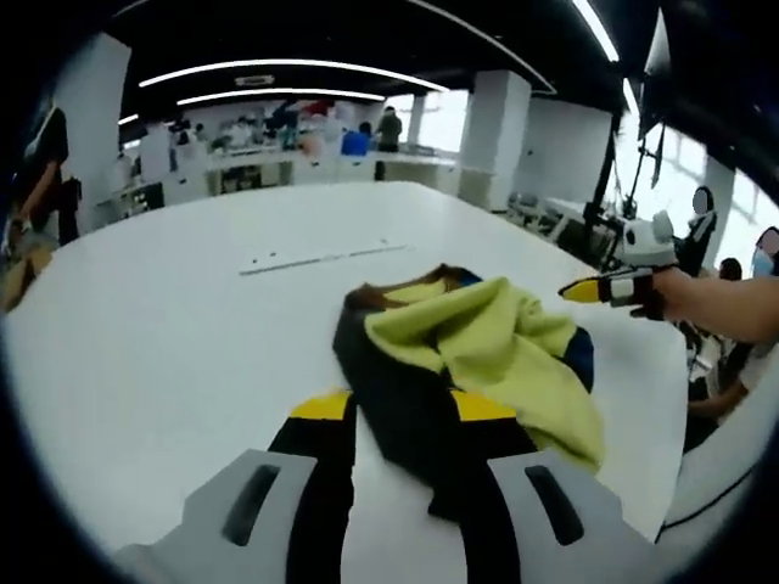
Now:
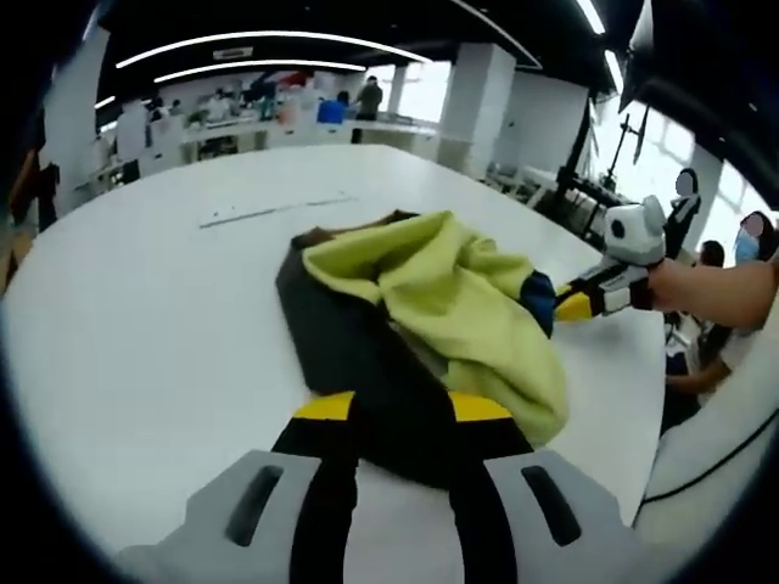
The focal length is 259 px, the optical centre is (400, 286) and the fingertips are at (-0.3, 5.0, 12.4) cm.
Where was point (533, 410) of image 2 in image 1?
[577, 462]
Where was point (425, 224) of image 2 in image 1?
[482, 292]
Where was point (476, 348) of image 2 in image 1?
[531, 413]
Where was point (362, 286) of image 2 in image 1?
[425, 355]
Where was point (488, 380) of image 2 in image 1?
[542, 440]
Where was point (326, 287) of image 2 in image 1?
[393, 359]
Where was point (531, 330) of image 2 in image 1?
[576, 389]
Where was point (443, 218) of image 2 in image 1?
[499, 285]
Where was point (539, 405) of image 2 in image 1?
[583, 457]
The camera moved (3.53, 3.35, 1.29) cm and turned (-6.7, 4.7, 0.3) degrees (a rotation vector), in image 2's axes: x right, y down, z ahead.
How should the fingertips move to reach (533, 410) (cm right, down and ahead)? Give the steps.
In image 1: (577, 462)
Lens distortion: too large to triangulate
Depth ≈ 13.0 cm
Right of the camera ≈ 8.2 cm
Down from the camera ≈ 7.6 cm
Offset = (right, down, depth) − fingertips = (8.2, 7.6, 13.0) − (-0.3, 5.0, 12.4) = (8.5, 2.6, 0.6) cm
Is that point where the fingertips would close? no
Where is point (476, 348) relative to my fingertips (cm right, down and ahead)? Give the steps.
In image 1: (531, 413)
Lens distortion: too large to triangulate
Depth ≈ 15.2 cm
Right of the camera ≈ 4.7 cm
Down from the camera ≈ 3.9 cm
Offset = (right, down, depth) − fingertips = (4.7, 3.9, 15.2) − (-0.3, 5.0, 12.4) = (5.0, -1.1, 2.8) cm
Is that point where the fingertips would close? no
